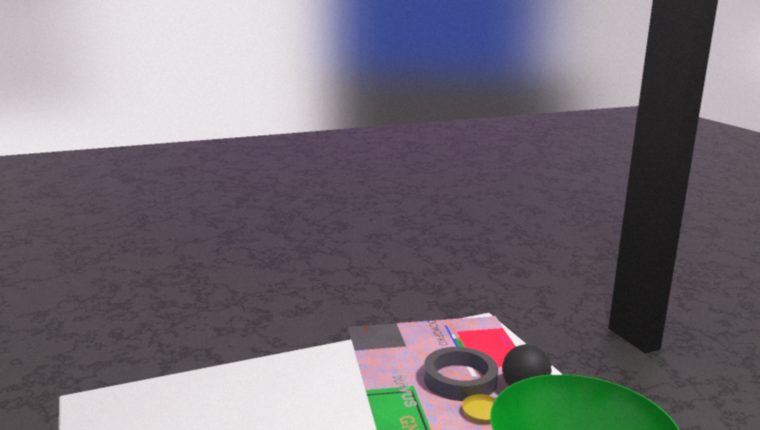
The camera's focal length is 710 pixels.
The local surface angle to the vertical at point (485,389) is 0 degrees.
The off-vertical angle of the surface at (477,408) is 90 degrees.
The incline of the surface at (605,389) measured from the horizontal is 74 degrees.
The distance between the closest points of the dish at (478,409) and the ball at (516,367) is 2.8 centimetres.
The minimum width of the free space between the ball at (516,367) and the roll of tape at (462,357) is 0.6 centimetres.
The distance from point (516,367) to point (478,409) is 7.5 centimetres.
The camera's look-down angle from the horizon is 20 degrees.
